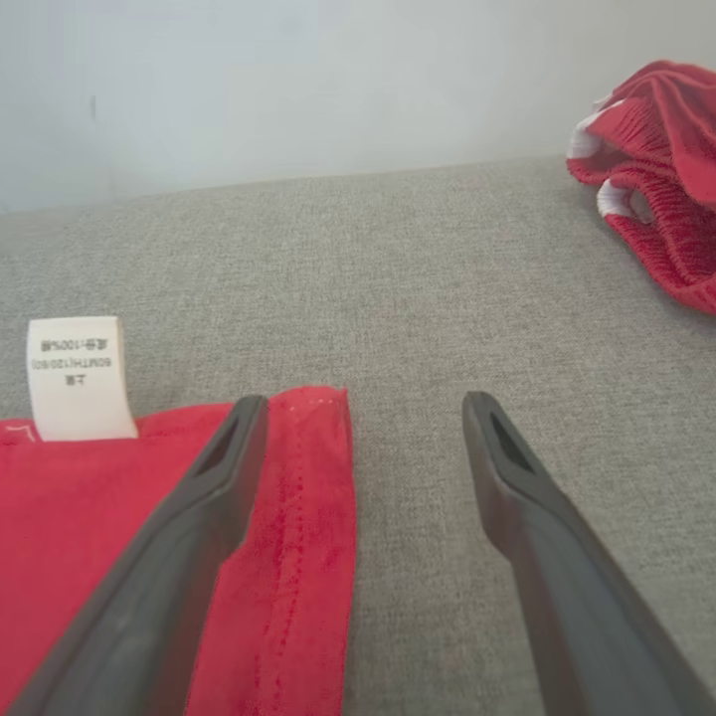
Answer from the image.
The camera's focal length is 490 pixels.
Q1. Would you say the white care label is wider than 1 cm? Return a boolean.
A1. True

